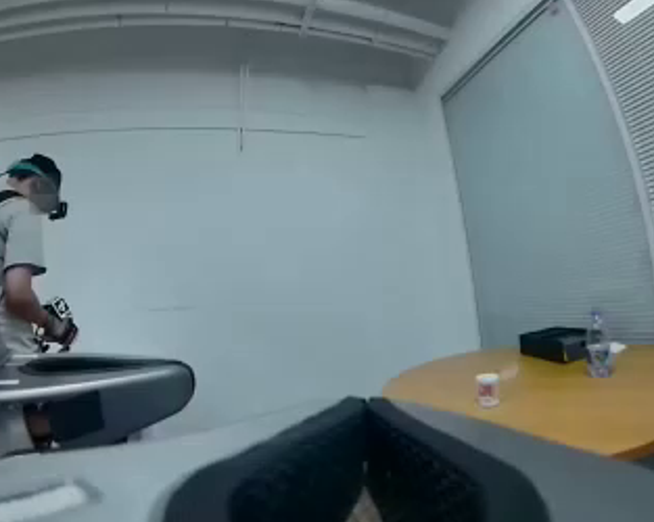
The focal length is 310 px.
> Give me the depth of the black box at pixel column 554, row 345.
91.0 cm
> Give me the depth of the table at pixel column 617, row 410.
47.6 cm
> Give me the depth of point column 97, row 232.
161.3 cm
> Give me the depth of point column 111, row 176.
166.8 cm
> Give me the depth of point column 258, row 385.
168.8 cm
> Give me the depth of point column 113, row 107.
171.1 cm
